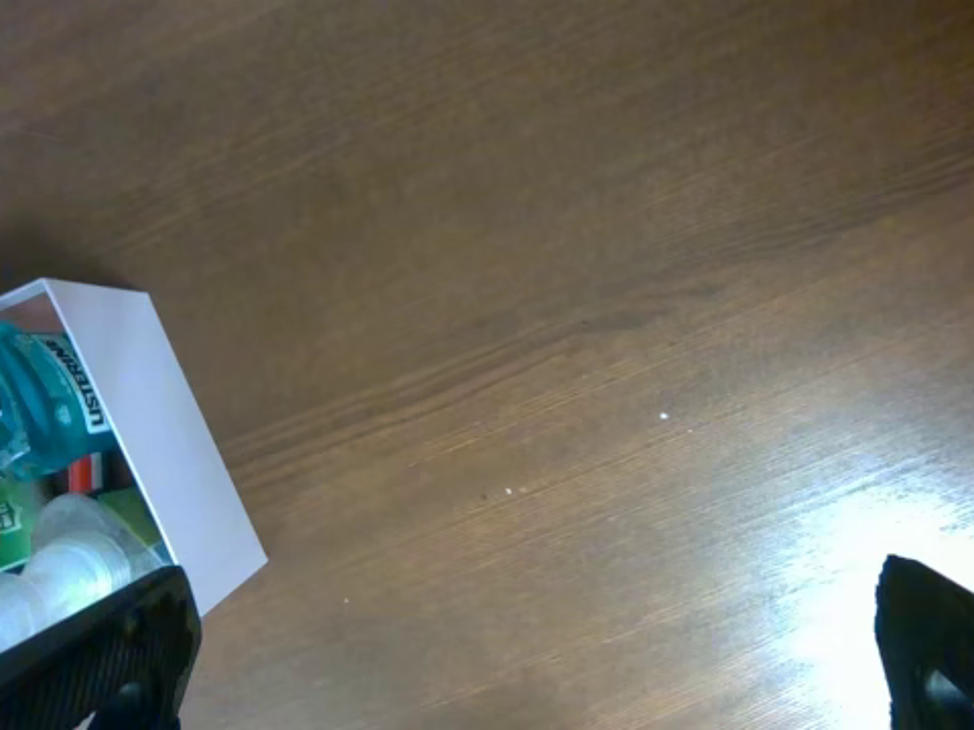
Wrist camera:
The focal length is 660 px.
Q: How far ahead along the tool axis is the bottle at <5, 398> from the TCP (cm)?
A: Counting only the direction the gripper points, the bottle at <5, 398> is ahead of the jaw tips by 18.0 centimetres.
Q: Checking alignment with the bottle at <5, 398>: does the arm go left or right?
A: Measured against the claw, the bottle at <5, 398> lies left.
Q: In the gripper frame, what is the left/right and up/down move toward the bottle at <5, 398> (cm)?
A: Aligning the claw with the bottle at <5, 398> in the gripper's frame takes 22.3 centimetres to the left and 6.1 centimetres down.
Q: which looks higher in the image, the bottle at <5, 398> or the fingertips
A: The bottle at <5, 398> is higher in the image.
